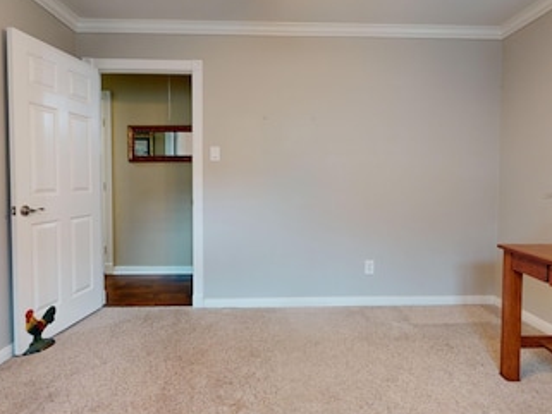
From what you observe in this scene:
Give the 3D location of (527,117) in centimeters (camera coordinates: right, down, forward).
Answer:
(182, -65, 271)

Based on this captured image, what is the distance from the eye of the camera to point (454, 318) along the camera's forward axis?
286 centimetres

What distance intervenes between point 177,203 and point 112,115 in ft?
3.83

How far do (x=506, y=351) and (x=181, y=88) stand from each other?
3.68m

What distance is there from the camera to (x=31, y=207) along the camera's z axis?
241 centimetres

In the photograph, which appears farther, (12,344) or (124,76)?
(124,76)

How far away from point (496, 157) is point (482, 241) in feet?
2.28

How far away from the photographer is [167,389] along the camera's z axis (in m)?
2.00

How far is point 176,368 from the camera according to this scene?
7.25 ft

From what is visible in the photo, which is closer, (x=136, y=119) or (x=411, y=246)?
(x=411, y=246)

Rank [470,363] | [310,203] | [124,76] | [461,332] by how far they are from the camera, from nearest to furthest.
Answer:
1. [470,363]
2. [461,332]
3. [310,203]
4. [124,76]

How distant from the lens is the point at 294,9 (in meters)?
2.68

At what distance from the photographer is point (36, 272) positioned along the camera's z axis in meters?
2.48

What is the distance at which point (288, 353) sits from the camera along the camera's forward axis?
7.77ft

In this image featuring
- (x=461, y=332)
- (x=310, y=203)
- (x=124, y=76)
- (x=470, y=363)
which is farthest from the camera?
(x=124, y=76)

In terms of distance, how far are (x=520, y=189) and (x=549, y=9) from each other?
123cm

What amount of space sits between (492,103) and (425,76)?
0.59 meters

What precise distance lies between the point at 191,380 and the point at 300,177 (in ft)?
5.46

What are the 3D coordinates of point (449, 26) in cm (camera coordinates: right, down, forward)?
(137, -142, 293)

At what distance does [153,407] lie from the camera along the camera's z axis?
1.84 m

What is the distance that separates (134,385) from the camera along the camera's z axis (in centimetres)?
204

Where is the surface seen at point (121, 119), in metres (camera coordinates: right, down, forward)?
(-1.65, -0.96, 4.22)

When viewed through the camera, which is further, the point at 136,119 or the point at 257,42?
the point at 136,119
